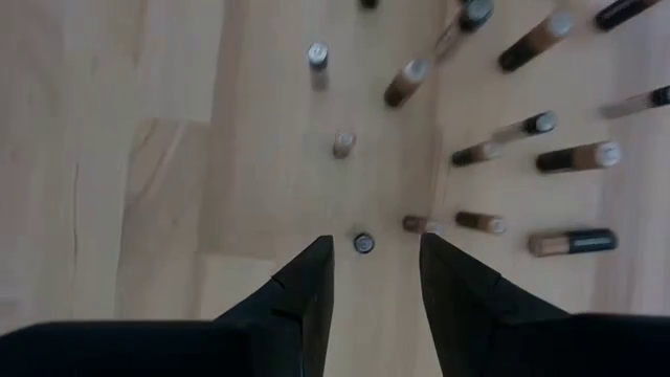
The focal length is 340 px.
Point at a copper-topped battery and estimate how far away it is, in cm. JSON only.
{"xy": [582, 241], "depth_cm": 20.1}
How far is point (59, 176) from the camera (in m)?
0.199
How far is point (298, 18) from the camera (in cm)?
20.8
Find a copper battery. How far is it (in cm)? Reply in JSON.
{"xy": [599, 155], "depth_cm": 16.6}
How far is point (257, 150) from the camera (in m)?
0.205
